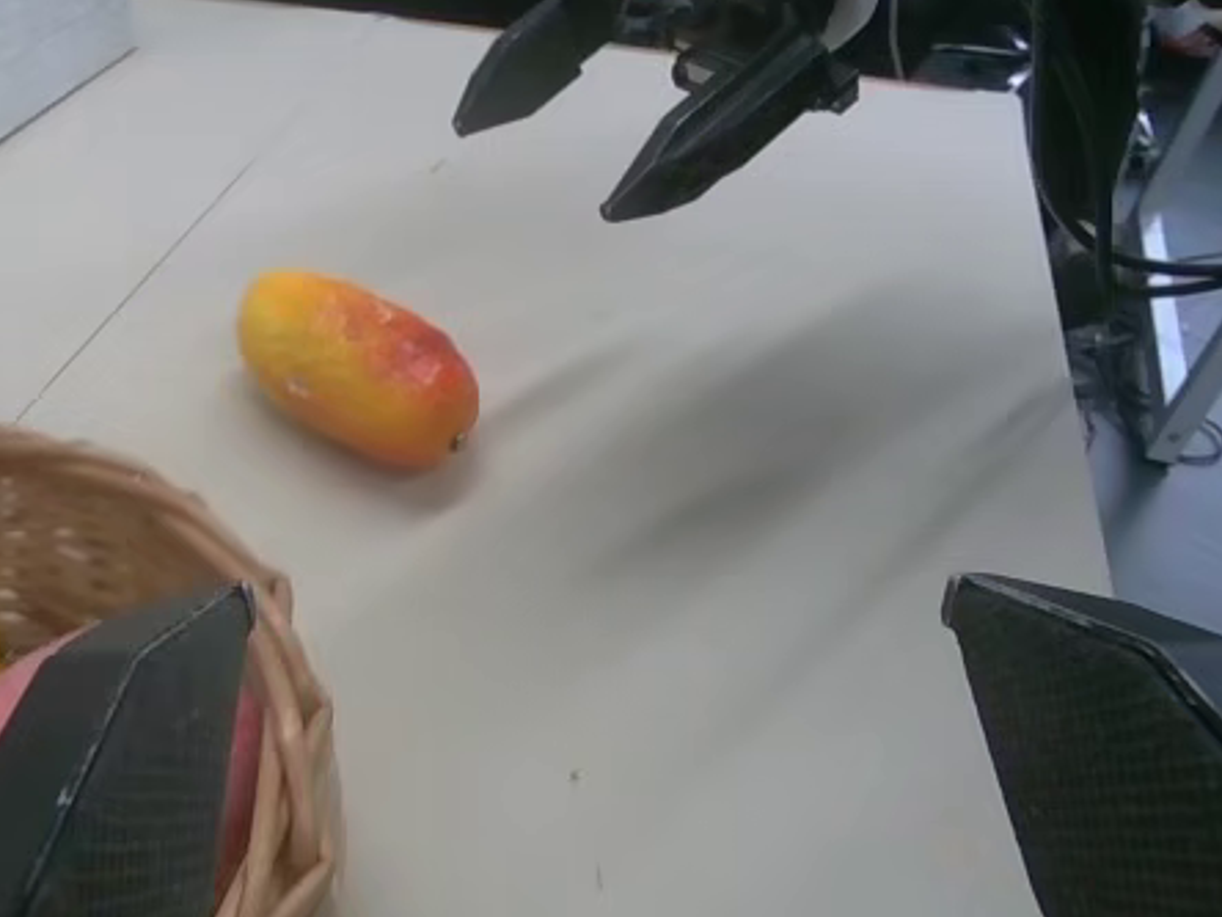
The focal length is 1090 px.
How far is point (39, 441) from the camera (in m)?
0.26
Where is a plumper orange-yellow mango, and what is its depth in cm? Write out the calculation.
Location: (353, 364)
Edges: (322, 434), (388, 301)
Size in pixels = √((388 − 322)² + (434 − 301)²) = 148 px
Real size ≈ 5.4 cm
Depth = focal length × real size ÷ size in pixels = 1090 × 5.4 ÷ 148 = 39.8 cm
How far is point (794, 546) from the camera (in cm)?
35.6
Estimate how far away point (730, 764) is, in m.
0.30
